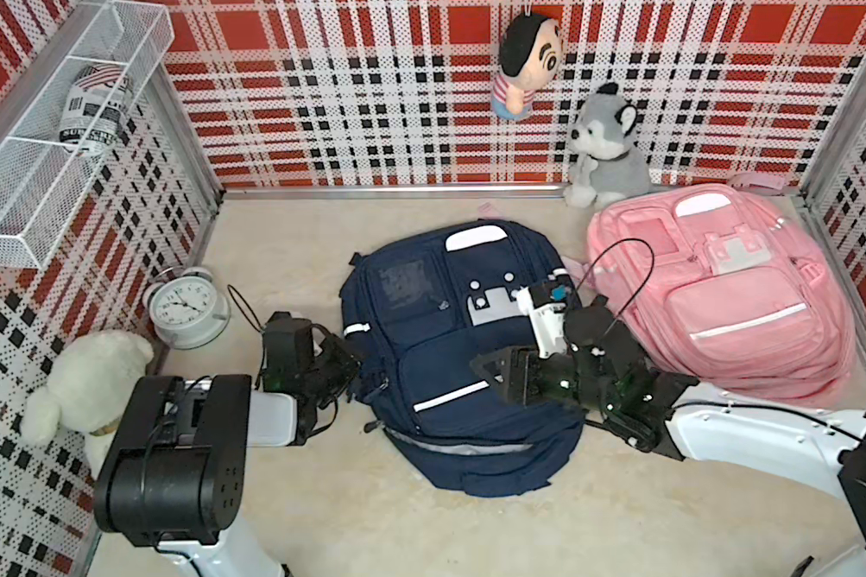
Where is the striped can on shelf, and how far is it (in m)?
(97, 101), 0.765 m
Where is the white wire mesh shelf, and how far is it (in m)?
(16, 210), 0.697 m
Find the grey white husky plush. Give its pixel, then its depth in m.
(606, 169), 1.128 m
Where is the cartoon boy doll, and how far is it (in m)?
(531, 45), 0.918 m
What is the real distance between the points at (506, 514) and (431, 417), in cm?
16.5
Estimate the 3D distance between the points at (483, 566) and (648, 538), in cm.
21.9
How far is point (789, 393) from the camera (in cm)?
91.7
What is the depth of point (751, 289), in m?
1.040
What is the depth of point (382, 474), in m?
0.900
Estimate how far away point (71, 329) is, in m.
0.860
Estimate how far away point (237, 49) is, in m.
1.044
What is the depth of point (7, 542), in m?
0.742
